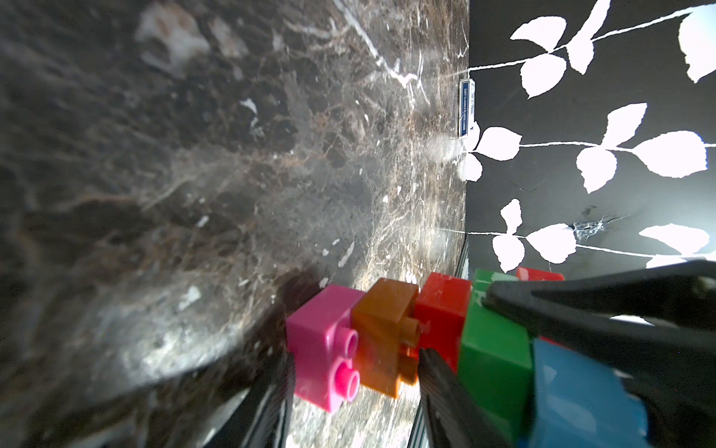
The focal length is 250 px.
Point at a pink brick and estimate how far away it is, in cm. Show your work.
Pixel: (322, 335)
Edges: (287, 346), (356, 350)
Apparent size = √((356 - 287)² + (350 - 346)²) = 69 px
True size ≈ 2.6 cm
Distance = focal length · true size / apparent size = 250 · 2.6 / 69 = 9.4 cm
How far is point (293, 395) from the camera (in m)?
0.096
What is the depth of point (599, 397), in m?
0.061
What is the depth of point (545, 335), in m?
0.080
